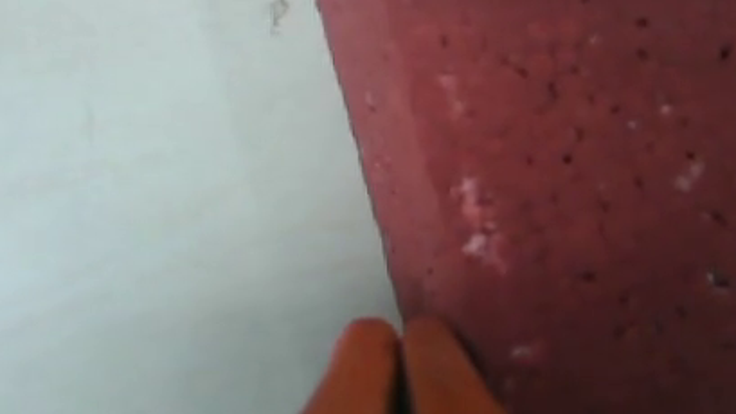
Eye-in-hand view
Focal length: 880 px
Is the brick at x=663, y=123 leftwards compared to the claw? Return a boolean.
false
